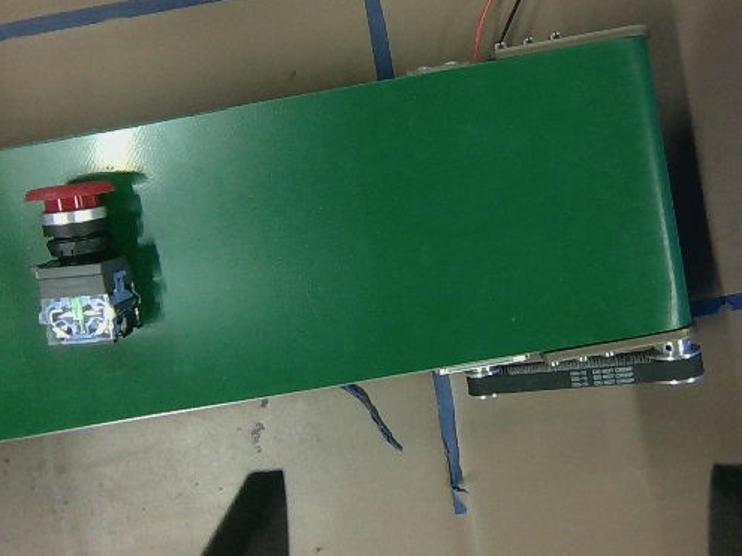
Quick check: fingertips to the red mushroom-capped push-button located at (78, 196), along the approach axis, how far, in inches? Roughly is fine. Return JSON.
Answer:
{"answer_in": 7}
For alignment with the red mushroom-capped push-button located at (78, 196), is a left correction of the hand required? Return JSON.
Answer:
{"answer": true}
